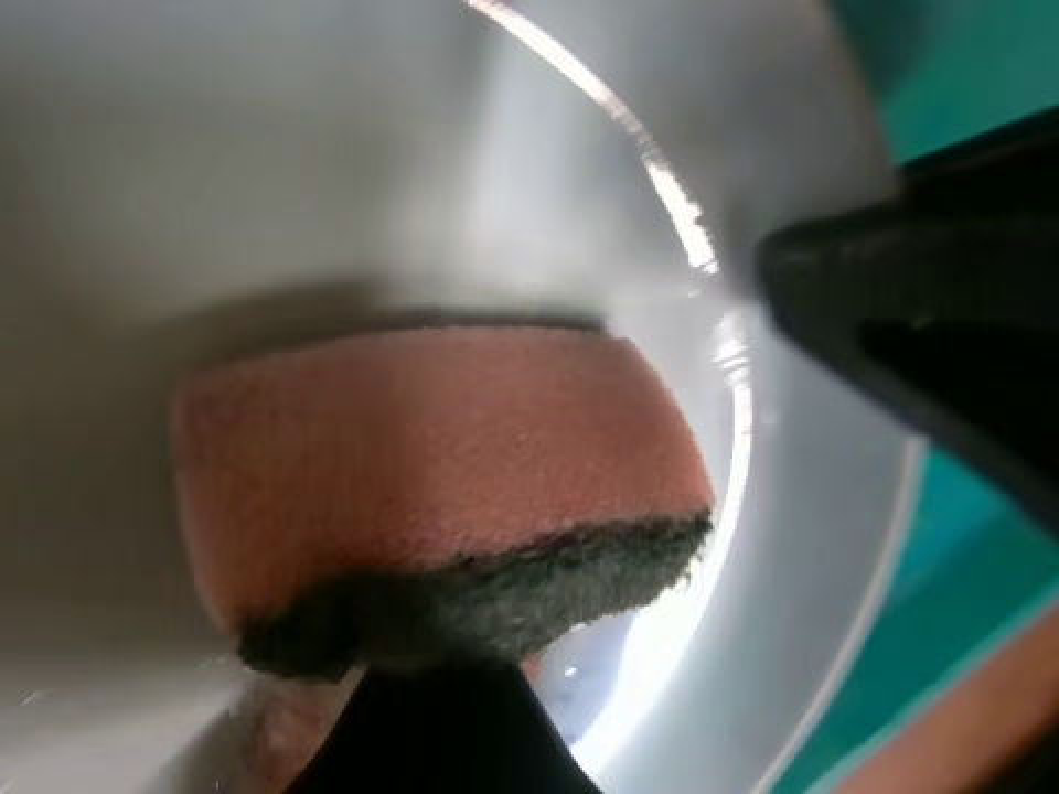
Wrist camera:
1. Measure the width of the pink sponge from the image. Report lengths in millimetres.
35 millimeters
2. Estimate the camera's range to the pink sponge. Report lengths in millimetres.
70 millimeters
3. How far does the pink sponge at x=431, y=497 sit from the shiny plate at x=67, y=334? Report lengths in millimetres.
38 millimeters
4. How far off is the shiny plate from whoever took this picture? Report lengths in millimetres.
67 millimeters
